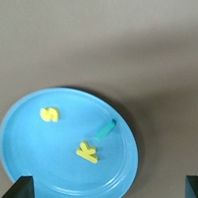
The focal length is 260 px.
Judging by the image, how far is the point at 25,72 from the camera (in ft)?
1.203

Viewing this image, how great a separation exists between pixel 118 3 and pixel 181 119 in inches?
6.89

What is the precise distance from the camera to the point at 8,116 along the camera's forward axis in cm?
36.8

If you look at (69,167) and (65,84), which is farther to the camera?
(69,167)

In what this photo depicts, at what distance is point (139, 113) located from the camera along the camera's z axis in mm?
354

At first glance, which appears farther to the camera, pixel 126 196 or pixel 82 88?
pixel 126 196

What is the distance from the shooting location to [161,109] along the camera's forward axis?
34.5cm

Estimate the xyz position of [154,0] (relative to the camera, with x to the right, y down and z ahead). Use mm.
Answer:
(68, -121, 302)

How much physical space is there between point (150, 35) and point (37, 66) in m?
0.158

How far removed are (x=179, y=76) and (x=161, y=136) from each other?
3.55 inches

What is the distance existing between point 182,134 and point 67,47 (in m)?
0.197

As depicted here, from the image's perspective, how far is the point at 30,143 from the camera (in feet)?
1.293

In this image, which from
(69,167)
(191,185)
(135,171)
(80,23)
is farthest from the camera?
(69,167)

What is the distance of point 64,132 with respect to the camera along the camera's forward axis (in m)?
0.379

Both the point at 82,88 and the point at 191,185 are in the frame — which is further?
the point at 82,88

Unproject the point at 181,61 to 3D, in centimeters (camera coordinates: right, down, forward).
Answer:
(10.6, -4.8, 32.0)

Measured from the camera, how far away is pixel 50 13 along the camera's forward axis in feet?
1.092

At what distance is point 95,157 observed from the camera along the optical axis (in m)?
0.378

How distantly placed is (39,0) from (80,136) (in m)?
0.193

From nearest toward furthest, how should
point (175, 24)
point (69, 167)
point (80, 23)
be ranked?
point (175, 24), point (80, 23), point (69, 167)

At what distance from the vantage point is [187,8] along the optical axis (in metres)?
0.297

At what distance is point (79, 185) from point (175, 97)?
197 millimetres

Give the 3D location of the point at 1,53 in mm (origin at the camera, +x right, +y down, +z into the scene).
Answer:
(-133, -64, 364)
